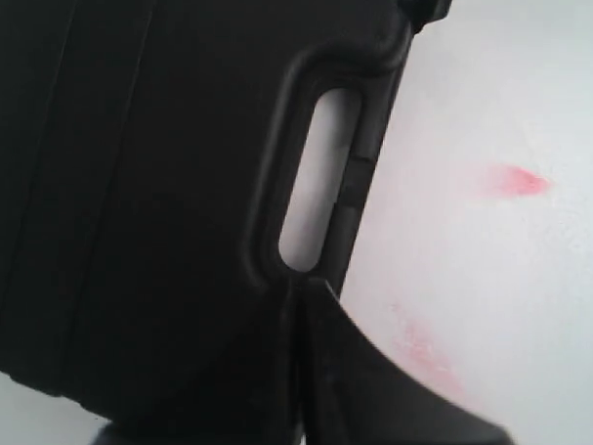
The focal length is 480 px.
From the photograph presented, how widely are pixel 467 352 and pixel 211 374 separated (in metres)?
0.208

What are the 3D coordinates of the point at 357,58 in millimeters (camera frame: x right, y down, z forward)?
(26, -70, 203)

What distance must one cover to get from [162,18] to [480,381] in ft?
0.771

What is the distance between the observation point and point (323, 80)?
218 millimetres

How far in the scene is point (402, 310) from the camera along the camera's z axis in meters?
0.255

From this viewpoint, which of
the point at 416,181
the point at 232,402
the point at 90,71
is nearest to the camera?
the point at 232,402

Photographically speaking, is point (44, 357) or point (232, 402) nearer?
point (232, 402)

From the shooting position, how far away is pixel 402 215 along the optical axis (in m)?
0.254

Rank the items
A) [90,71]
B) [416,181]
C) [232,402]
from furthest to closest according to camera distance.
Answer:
[416,181] > [90,71] > [232,402]

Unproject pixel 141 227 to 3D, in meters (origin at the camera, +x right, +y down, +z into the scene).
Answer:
(-0.072, 0.002, 0.225)

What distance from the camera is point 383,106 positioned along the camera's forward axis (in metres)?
0.217

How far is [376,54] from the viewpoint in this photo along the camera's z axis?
7.87 inches

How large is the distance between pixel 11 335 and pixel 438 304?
0.715 feet

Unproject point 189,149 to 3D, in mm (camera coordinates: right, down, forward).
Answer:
(-49, -33, 218)

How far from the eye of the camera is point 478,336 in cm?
25.0

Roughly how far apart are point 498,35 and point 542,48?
2.2 cm

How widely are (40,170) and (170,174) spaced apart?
0.227 ft

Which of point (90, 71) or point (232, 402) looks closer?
point (232, 402)

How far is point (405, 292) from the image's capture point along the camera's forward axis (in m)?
0.255

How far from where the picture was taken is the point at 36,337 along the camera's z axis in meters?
0.244

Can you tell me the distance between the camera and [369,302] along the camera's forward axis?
0.258 meters

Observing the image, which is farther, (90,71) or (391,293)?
(391,293)

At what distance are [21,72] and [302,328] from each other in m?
0.217
